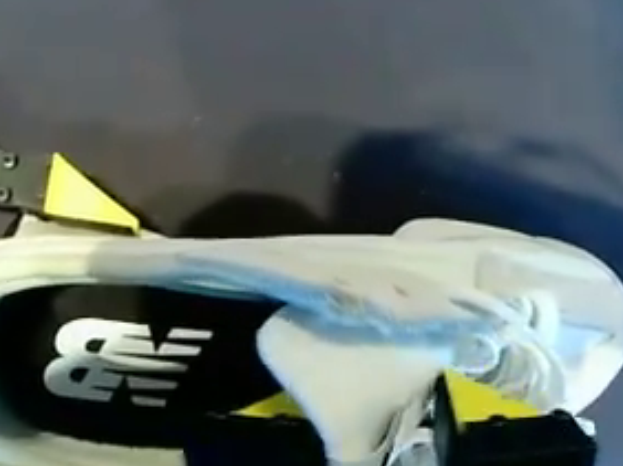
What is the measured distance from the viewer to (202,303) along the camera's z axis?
6.09 inches

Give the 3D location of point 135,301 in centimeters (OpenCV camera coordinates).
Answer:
(-5.9, 2.3, 14.8)

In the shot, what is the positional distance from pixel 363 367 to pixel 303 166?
0.117 meters

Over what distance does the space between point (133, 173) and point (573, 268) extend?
0.186 meters

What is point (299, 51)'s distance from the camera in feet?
0.678

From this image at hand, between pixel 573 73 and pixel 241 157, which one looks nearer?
pixel 241 157

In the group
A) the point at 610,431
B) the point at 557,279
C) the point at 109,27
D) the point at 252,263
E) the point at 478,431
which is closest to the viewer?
the point at 478,431

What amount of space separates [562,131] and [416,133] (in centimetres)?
9.5

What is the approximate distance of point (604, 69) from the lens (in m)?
0.246

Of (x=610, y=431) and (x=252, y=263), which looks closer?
(x=252, y=263)

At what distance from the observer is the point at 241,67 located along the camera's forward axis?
0.660 feet

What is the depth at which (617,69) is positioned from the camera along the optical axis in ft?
0.819

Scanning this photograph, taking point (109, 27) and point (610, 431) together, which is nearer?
point (109, 27)

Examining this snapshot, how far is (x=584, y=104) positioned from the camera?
9.45 inches

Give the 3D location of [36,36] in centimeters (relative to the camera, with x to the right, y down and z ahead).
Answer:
(-13.7, -8.9, 18.1)

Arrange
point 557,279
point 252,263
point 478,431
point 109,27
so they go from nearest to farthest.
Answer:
point 478,431, point 252,263, point 557,279, point 109,27

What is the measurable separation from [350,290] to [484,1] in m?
0.211

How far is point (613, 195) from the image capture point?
0.241 metres

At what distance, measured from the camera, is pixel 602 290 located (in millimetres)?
166

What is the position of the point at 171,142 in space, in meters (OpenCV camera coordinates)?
(-0.062, -0.038, 0.193)

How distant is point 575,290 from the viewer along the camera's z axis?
157 mm

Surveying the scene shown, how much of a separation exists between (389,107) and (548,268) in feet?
0.354

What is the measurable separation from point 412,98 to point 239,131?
3.35 inches
